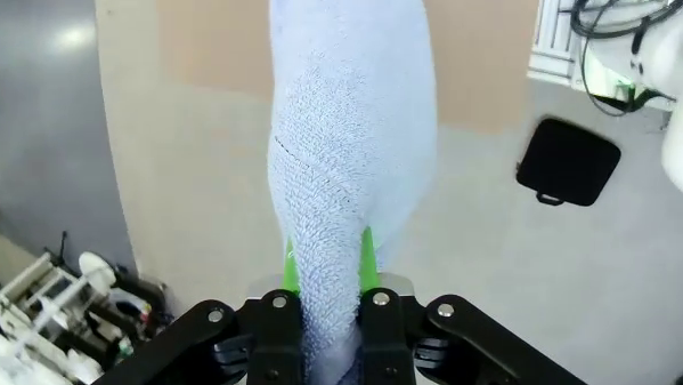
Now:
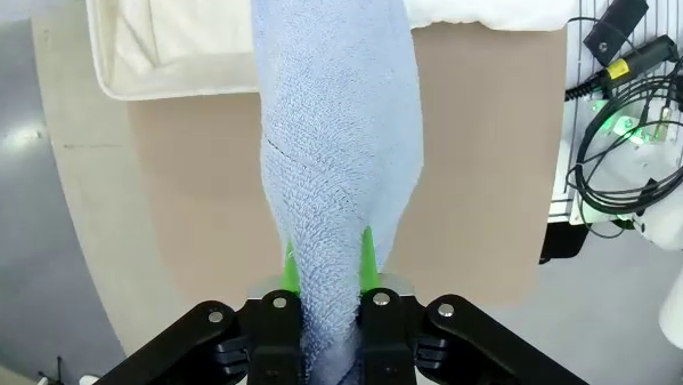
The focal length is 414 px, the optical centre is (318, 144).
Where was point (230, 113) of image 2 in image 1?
out of view
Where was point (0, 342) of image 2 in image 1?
[14, 216]
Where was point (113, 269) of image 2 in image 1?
[132, 138]
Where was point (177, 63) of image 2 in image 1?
out of view
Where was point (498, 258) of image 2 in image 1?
[479, 69]
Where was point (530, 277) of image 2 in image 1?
[515, 104]
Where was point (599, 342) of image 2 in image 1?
[600, 315]
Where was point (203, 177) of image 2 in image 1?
out of view
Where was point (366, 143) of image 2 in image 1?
moved
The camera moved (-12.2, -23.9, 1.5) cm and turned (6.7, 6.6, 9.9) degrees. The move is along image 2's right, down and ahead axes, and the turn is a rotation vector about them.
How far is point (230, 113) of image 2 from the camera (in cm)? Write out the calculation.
Match in image 1: out of view, so can't triangulate
Estimated depth ≈ 52.8 cm
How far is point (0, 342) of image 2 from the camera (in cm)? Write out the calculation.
Match in image 1: (14, 216)
Lens distortion: too large to triangulate
Estimated depth ≈ 232.2 cm
